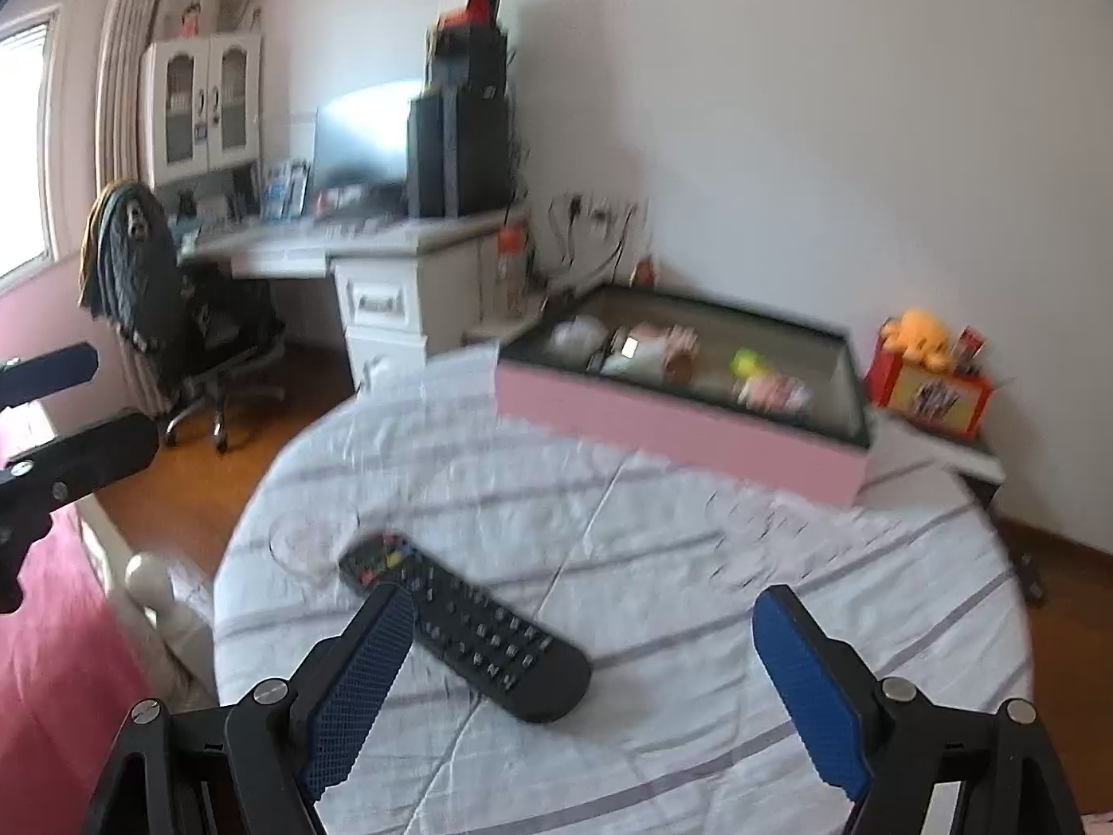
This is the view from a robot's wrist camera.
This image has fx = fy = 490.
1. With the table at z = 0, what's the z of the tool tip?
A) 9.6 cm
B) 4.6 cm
A) 9.6 cm
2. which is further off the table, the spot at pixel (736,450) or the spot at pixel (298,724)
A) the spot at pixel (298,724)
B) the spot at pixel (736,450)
A) the spot at pixel (298,724)
